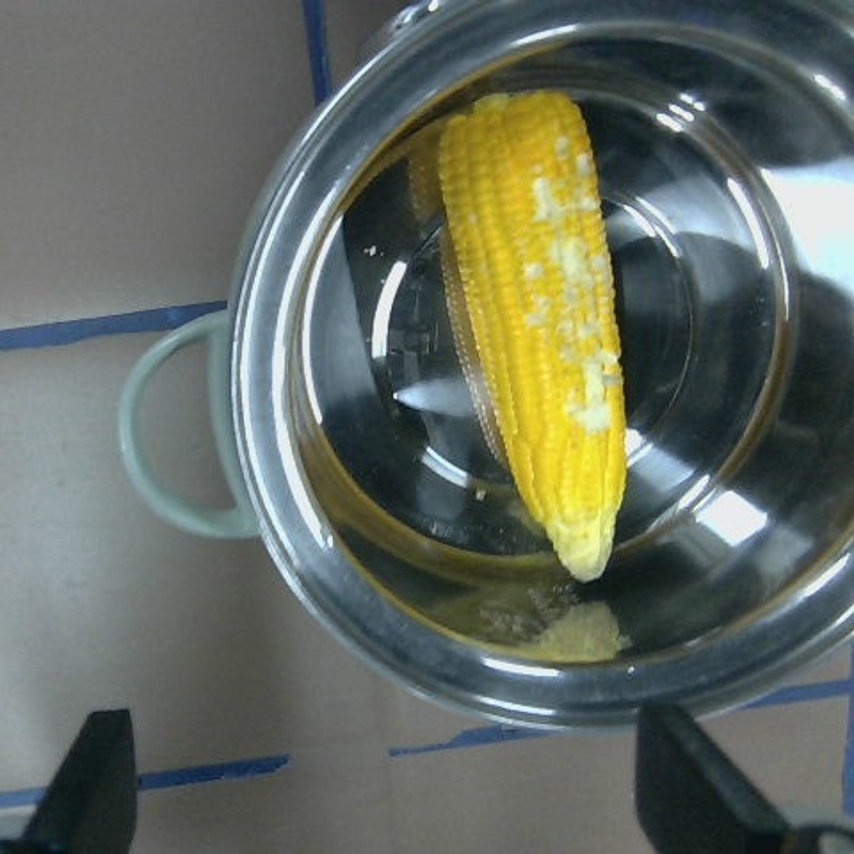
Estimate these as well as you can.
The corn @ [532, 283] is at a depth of 26.9cm.
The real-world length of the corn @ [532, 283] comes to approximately 17.2cm.
